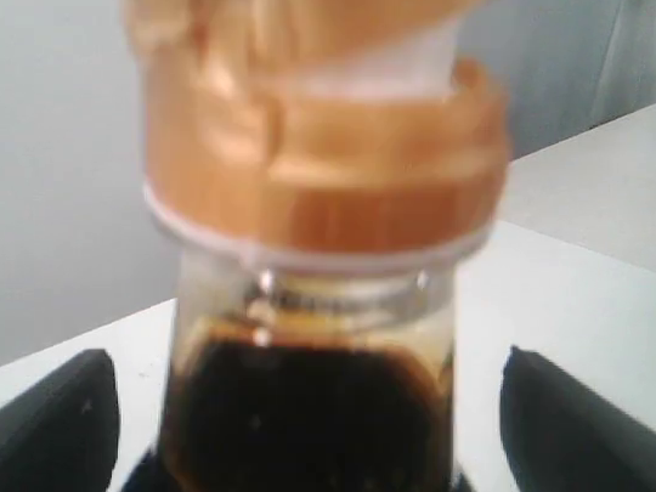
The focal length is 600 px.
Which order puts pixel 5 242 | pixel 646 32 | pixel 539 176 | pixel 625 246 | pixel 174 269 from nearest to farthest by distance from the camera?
pixel 625 246
pixel 5 242
pixel 539 176
pixel 174 269
pixel 646 32

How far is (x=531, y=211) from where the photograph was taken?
72.7cm

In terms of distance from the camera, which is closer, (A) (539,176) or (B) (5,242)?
(B) (5,242)

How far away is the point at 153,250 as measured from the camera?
0.941 meters

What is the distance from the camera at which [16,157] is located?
0.735m

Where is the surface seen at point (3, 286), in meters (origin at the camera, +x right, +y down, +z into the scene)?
(-0.432, 0.053, 0.786)

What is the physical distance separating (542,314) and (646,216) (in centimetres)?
34.1

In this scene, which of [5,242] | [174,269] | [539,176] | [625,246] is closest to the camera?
[625,246]

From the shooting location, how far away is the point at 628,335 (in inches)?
18.95

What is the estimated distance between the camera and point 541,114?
1.711m

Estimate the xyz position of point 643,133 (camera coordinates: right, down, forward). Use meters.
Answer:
(0.608, -0.219, 1.187)

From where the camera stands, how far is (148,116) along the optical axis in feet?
2.773

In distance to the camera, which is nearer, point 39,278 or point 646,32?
point 39,278

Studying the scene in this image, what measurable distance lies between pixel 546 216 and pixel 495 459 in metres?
0.426

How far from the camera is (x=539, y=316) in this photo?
19.59 inches

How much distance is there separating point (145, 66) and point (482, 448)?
0.679 metres

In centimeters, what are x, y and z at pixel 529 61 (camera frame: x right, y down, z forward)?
(50.8, -46.9, 153.7)

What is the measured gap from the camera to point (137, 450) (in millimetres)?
333

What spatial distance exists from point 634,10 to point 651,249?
186.9 centimetres

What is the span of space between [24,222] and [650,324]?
2.358ft

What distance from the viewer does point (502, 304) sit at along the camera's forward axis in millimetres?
509

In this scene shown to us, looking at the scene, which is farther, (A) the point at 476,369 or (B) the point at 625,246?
(B) the point at 625,246

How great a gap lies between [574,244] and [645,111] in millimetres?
964
